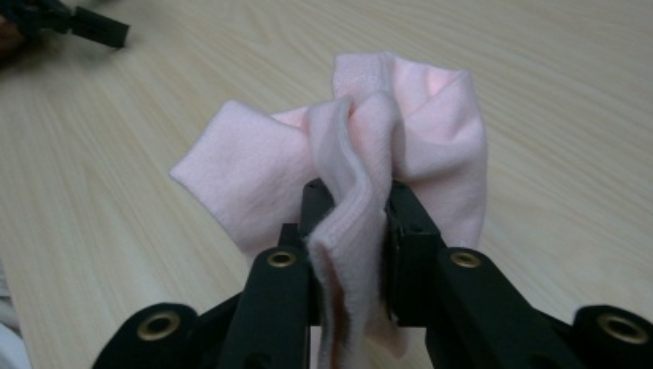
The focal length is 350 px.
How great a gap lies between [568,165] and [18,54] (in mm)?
468

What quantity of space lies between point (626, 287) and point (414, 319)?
0.165 metres

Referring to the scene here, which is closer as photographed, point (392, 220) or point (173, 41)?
point (392, 220)

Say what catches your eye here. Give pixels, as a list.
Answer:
- bunched cloth (362, 162)

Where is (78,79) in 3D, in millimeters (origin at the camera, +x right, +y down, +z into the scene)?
(-215, -91, 295)

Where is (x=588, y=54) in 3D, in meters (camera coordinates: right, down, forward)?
(0.196, -0.097, 0.257)

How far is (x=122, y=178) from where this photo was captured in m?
0.235

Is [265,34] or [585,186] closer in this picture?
[585,186]

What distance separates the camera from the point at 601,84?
0.789 feet

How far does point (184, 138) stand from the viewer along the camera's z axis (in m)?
0.249

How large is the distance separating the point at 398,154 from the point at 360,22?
0.784 feet

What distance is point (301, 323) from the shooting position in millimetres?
53

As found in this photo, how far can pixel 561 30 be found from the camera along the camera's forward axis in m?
0.273

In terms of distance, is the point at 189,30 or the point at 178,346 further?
the point at 189,30

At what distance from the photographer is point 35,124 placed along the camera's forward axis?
271 millimetres

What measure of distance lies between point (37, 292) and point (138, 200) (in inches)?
2.92

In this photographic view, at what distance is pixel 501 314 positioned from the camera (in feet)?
0.176

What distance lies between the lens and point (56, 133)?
10.36 inches
